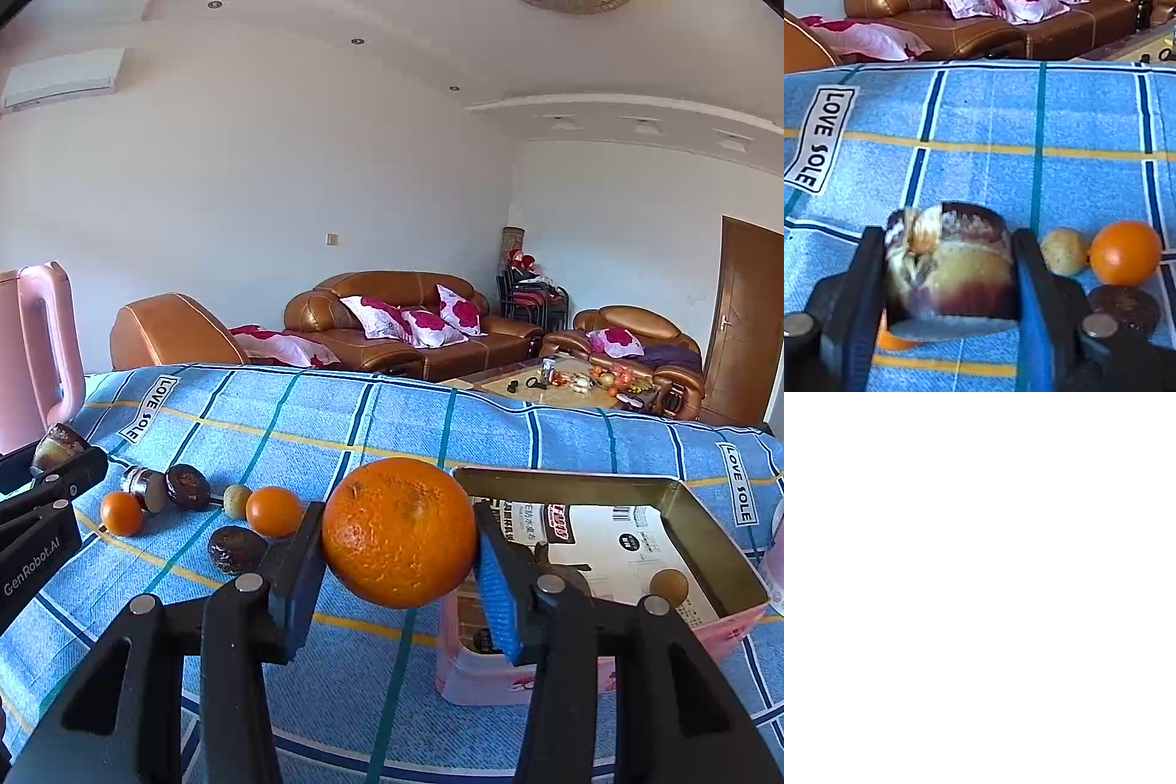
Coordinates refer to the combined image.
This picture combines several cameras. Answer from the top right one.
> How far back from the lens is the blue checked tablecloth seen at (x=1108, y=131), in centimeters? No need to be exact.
30 centimeters
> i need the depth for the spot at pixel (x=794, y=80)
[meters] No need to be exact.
0.34 meters
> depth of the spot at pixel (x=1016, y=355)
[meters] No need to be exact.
0.19 meters
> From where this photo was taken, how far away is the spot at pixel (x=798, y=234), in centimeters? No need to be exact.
25 centimeters
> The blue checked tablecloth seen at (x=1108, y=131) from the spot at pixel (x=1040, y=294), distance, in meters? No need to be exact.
0.24 meters
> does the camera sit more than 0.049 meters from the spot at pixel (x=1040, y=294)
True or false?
true
